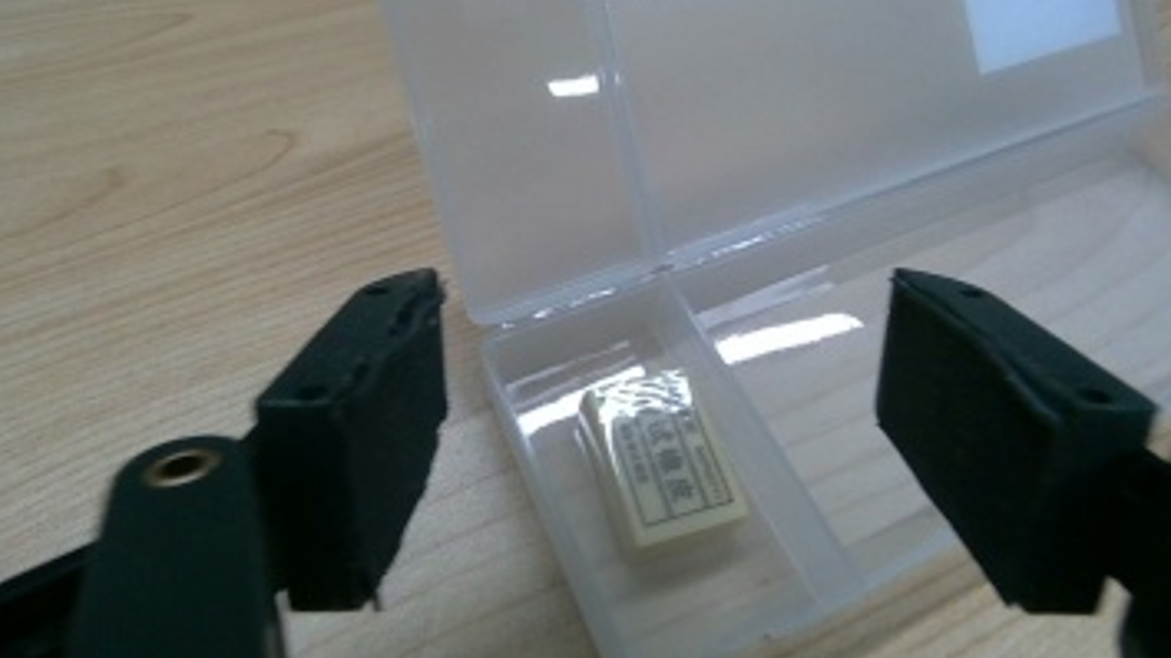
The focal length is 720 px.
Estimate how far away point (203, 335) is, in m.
0.156
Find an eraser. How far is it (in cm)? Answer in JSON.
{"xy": [666, 477], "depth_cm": 13.8}
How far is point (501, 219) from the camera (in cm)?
14.0
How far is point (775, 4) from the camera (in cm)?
16.1
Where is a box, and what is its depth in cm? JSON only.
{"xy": [765, 100], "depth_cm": 16.2}
